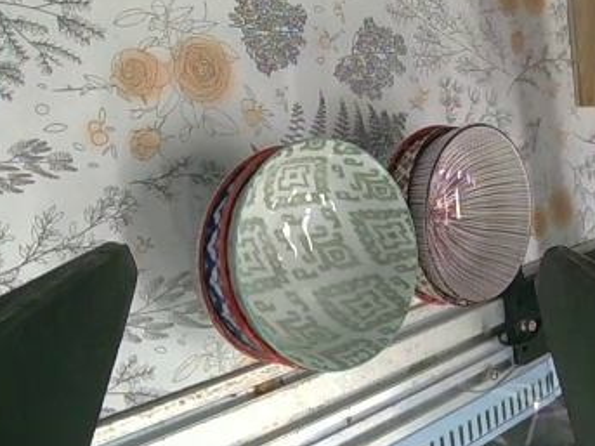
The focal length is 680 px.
> If the end effector travels 200 mm straight along where it's pointed, does it stop short of the green-patterned bowl at 323,250? (Y/N)
N
> Do you need to move left to be aligned with the green-patterned bowl at 323,250? (Y/N)
Y
